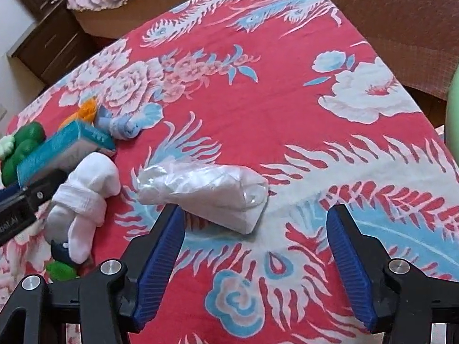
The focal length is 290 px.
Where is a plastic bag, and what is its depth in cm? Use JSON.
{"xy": [229, 195], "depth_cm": 14.1}
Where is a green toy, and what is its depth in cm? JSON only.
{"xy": [13, 148], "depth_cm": 28.0}
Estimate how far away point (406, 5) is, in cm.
47.7
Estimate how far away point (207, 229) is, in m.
0.163
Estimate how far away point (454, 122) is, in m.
0.154
